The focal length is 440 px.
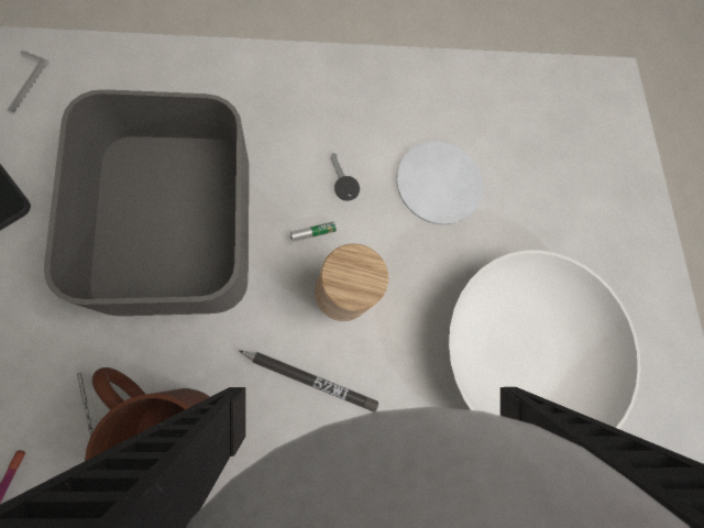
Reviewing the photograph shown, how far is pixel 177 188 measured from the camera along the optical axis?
16.55 inches

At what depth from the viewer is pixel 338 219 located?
439 mm

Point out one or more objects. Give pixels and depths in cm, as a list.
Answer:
- coaster (439,183): 46.0 cm
- cylinder (351,282): 34.5 cm
- battery (312,231): 42.2 cm
- bowl (545,337): 43.6 cm
- bin (150,205): 41.3 cm
- key (344,183): 44.6 cm

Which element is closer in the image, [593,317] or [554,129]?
[593,317]

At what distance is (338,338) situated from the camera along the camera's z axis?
41.1 cm

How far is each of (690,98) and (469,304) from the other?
172.6 cm

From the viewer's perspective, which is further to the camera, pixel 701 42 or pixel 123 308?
pixel 701 42

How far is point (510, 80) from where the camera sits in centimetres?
51.0

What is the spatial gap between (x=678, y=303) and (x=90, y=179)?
0.605m

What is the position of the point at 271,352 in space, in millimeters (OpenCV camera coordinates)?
(-74, 81, 399)

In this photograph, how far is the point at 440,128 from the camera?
0.481 m

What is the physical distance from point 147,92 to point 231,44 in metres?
0.145

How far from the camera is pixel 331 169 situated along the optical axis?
1.479 ft

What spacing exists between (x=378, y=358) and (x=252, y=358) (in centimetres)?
11.7

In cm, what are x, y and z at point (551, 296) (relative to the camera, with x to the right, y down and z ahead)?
(20.1, 3.3, 43.8)

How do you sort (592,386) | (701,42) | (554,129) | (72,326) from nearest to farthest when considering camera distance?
1. (72,326)
2. (592,386)
3. (554,129)
4. (701,42)

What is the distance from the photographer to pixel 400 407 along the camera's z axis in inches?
15.90

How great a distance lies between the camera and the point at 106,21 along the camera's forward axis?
1321 mm
